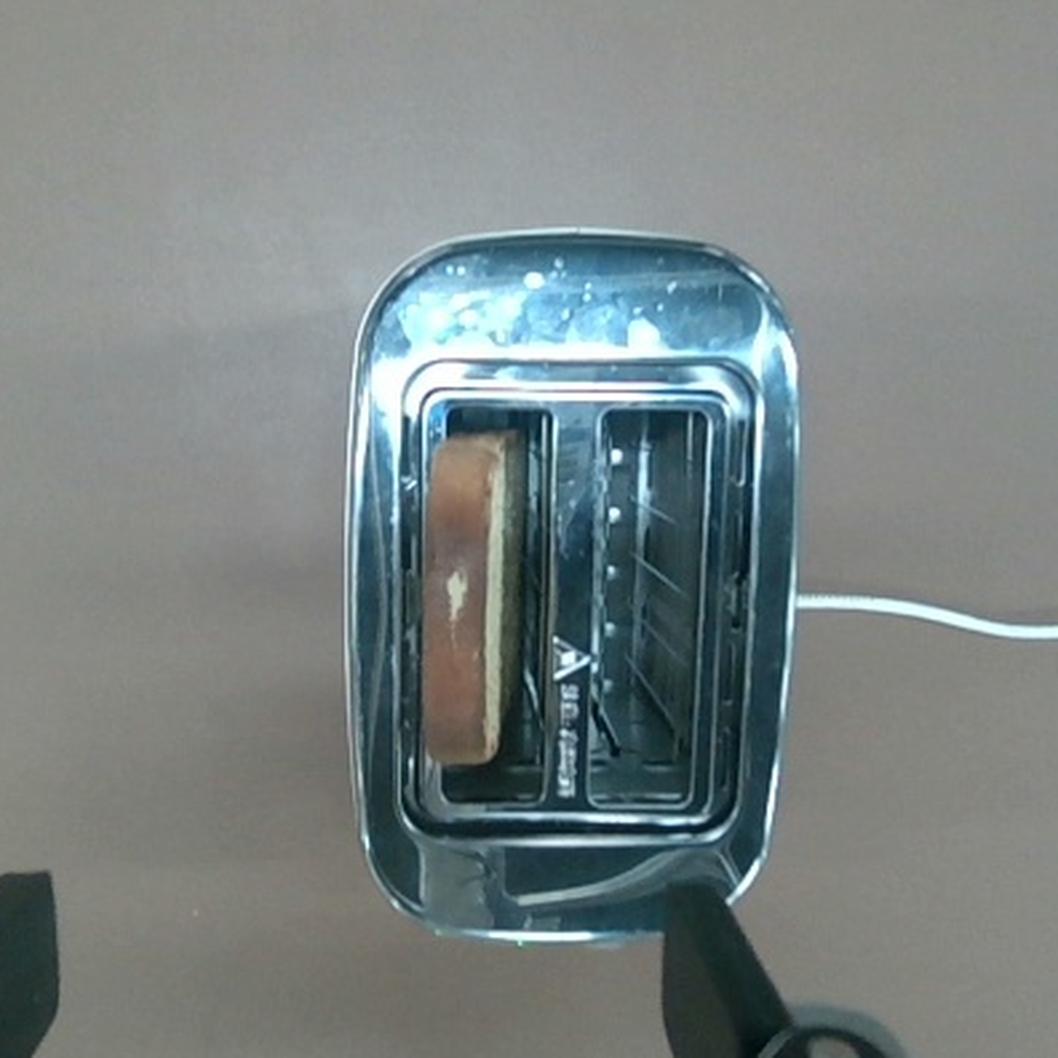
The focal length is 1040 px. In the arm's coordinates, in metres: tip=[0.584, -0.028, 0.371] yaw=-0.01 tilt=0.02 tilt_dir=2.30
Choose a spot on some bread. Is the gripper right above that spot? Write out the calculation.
Bread: at (476, 602)
Spot straight below the gripper: (411, 644)
Offset right in the picture ≈ 0.022 m
Offset up in the picture ≈ 0.023 m
Picture right, in the arm's axes = (cos(yaw), sin(yaw)) = (cos(-0.01), sin(-0.01)) = (1.000, -0.010)
Picture up, in the arm's axes = (-sin(yaw), cos(yaw)) = (0.010, 1.000)
Move = offset right × picture right + offset up × picture up = 0.022 × (1.000, -0.010) + 0.023 × (0.010, 1.000) = (0.022, 0.023) m
Target = tip + move = (0.584, -0.028) + (0.022, 0.023) = (0.606, -0.005) m
Distance to move = √(0.022² + 0.023²) = 0.032 m
Lined up (within 0.02 m)? 0.032 ≥ 0.02, so no
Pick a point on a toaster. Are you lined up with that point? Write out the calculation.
Toaster: at (575, 340)
Spot straight below the gripper: (411, 644)
Offset right in the picture ≈ 0.056 m
Offset up in the picture ≈ 0.102 m
Picture right, in the arm's axes = (cos(yaw), sin(yaw)) = (cos(-0.01), sin(-0.01)) = (1.000, -0.010)
Picture up, in the arm's axes = (-sin(yaw), cos(yaw)) = (0.010, 1.000)
Move = offset right × picture right + offset up × picture up = 0.056 × (1.000, -0.010) + 0.102 × (0.010, 1.000) = (0.057, 0.101) m
Target = tip + move = (0.584, -0.028) + (0.057, 0.101) = (0.641, 0.073) m
Distance to move = √(0.057² + 0.101²) = 0.116 m
Lined up (within 0.02 m)? 0.116 ≥ 0.02, so no
